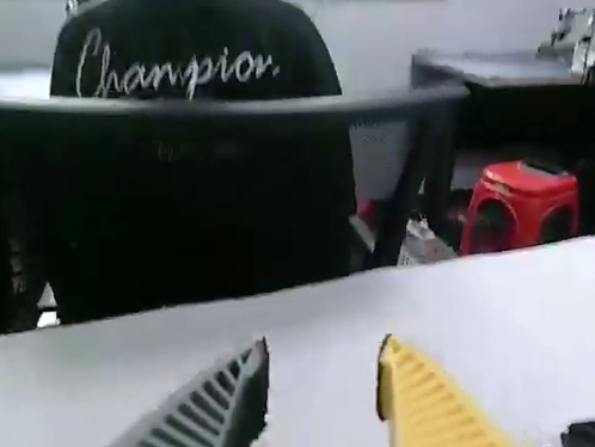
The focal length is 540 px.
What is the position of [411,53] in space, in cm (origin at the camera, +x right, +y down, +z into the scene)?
(38.2, -56.8, 181.3)

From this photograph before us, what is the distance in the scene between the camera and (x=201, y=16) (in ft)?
2.380

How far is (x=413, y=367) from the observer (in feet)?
0.365

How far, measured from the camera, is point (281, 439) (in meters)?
0.361

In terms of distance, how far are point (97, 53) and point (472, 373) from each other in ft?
1.942

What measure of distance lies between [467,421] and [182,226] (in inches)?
19.37

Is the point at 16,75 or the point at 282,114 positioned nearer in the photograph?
the point at 282,114

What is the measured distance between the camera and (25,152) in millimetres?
467

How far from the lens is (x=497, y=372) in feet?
1.351

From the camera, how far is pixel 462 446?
0.291ft

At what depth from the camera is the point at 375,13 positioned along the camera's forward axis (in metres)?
1.731

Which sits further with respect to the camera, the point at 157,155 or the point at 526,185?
the point at 526,185

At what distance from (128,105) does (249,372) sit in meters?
0.382

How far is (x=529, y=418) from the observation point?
1.218 ft

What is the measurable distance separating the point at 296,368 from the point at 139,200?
0.228m

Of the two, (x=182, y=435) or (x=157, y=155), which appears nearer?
(x=182, y=435)

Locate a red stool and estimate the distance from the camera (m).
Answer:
[522,202], 1.422 m

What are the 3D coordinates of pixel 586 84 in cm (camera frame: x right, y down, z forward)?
(86.4, -41.6, 161.1)
